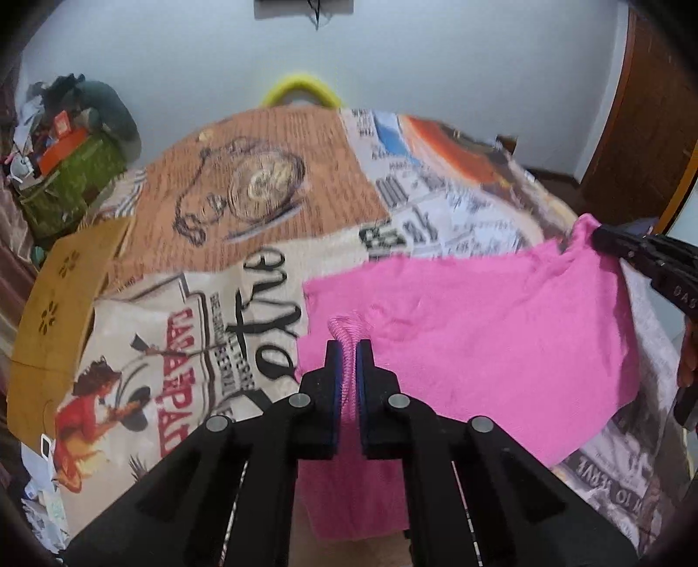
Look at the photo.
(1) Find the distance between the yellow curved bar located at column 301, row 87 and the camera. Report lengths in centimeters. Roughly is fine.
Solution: 97 centimeters.
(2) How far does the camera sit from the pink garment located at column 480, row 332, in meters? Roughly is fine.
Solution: 0.16 meters.
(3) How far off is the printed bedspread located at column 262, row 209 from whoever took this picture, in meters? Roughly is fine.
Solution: 0.36 meters.
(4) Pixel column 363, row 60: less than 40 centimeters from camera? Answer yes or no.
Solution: No.
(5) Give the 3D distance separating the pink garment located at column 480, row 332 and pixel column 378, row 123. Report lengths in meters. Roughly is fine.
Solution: 0.47 meters.
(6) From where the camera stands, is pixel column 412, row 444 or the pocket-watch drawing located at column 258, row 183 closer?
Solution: Pixel column 412, row 444.
